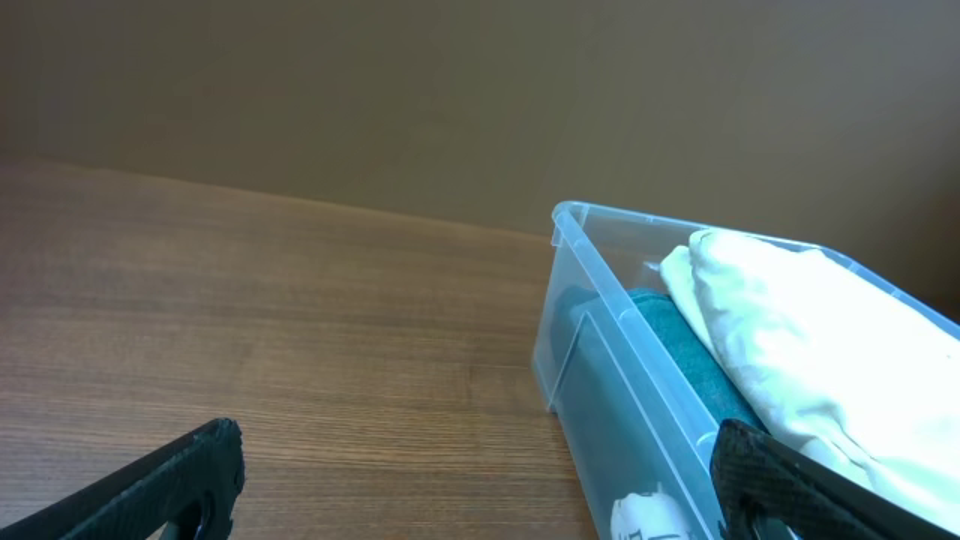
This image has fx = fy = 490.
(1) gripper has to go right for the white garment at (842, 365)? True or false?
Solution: True
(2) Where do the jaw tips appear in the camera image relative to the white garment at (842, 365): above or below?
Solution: The jaw tips appear below the white garment at (842, 365) in the camera image.
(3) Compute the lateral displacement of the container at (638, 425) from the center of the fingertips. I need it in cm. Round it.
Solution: 8 cm to the right to line up with the container at (638, 425).
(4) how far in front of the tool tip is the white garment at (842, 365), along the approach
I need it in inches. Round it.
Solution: Close to 5 in.
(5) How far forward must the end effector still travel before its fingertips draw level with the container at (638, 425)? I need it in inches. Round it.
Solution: Around 5 in to go.
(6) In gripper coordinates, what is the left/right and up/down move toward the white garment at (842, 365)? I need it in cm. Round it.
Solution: The in-plane displacement from the gripper axis to the white garment at (842, 365) amounts to 18 cm to the right and 7 cm down.
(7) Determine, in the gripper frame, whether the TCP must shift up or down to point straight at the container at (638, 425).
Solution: In the tool frame, pointing straight at the container at (638, 425) requires the gripper to move down.
